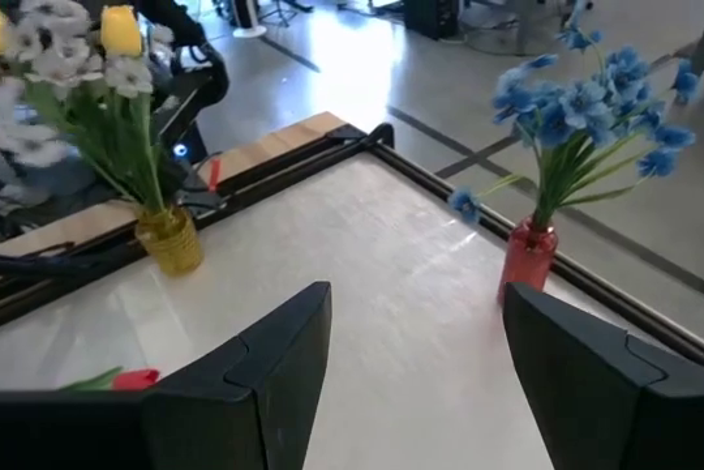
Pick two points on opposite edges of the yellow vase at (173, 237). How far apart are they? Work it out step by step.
Actual span ≈ 6.5 cm
Edge pixels: (148, 250), (194, 227)
Apparent span = √((194 - 148)² + (250 - 227)²) = 51 px
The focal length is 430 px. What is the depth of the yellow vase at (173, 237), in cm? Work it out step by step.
Depth = focal length · actual span / apparent span = 430 · 6.5 / 51 = 54.8 cm
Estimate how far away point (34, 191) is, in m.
1.837
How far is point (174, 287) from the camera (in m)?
0.579
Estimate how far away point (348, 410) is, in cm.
44.9
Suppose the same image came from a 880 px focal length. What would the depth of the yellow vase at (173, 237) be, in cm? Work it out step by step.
Depth = focal length · actual span / apparent span = 880 · 6.5 / 51 = 112.2 cm
